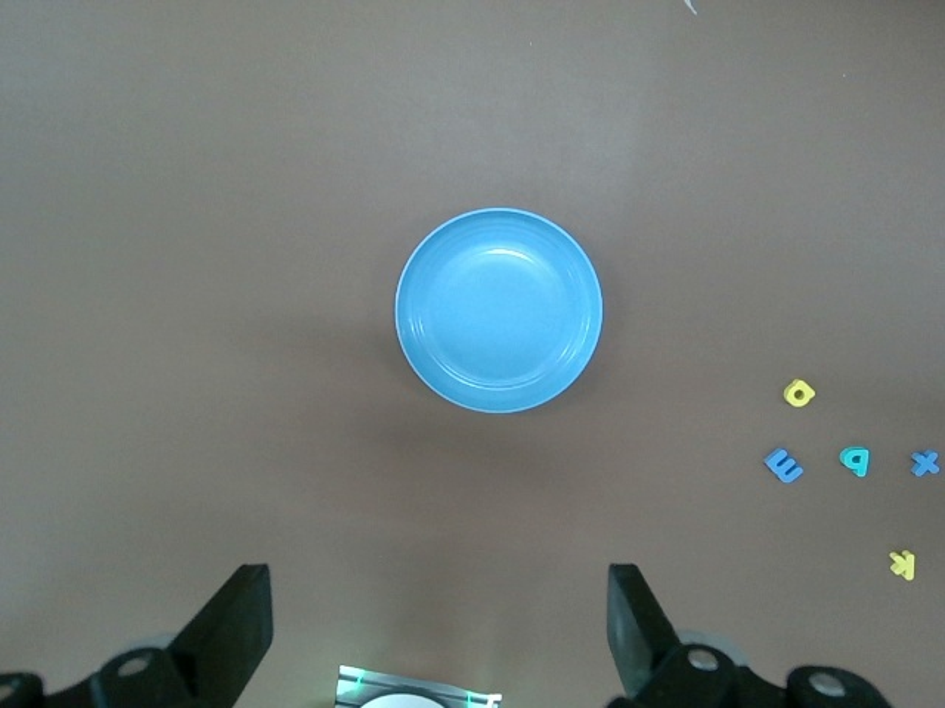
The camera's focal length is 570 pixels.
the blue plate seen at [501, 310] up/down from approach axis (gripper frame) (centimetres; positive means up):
+7.6
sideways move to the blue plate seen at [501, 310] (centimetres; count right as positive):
+3.3
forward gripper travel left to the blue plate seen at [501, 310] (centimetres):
40.5
